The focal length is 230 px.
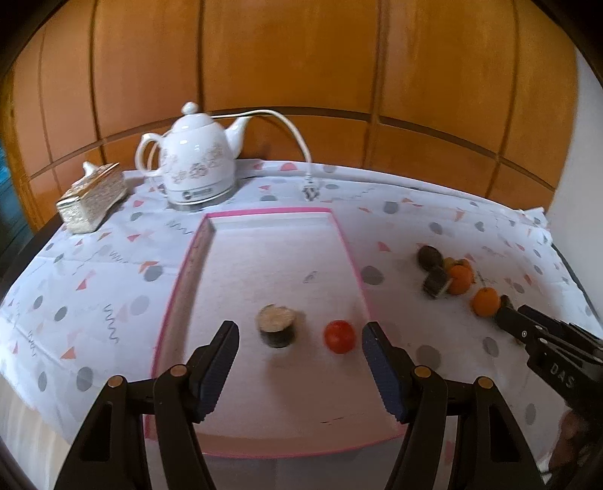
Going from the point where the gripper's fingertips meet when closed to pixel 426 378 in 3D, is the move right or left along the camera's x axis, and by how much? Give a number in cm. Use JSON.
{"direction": "right", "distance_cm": 4.7}

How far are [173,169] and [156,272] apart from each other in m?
0.189

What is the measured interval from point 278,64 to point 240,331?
0.491 meters

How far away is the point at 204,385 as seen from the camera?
0.226 ft

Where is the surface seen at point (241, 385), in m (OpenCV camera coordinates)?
(-0.049, 0.104, 0.172)

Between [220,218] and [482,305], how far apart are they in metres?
0.386

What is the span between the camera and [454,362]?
7.36 inches

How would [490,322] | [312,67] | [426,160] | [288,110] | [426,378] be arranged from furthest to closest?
[426,160] → [288,110] → [312,67] → [490,322] → [426,378]

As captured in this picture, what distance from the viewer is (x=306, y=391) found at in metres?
0.171

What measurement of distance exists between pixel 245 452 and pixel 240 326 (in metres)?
0.120

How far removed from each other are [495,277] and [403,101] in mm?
401

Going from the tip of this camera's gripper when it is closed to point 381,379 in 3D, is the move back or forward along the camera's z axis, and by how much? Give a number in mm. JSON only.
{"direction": "back", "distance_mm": 48}

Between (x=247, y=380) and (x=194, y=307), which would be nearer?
(x=247, y=380)

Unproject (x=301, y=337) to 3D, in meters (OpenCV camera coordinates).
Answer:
(0.002, 0.071, 0.211)

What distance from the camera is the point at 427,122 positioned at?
1.304 feet

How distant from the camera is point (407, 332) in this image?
0.714 ft

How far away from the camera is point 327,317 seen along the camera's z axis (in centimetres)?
22.9

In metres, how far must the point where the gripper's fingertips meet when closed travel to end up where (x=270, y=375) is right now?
0.083

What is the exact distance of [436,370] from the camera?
0.599 ft

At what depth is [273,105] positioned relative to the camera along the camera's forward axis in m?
0.411

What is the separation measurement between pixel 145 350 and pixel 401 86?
620mm

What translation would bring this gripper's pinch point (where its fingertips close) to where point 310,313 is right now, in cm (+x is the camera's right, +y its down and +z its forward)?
(1.2, 1.7, 10.1)

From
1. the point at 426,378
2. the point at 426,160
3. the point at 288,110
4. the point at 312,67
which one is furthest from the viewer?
the point at 426,160

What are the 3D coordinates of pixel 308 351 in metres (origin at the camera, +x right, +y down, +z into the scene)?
(0.009, 0.081, 0.200)

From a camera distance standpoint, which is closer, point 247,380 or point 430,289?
point 247,380

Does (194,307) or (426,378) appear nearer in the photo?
(426,378)

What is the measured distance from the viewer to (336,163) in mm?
496
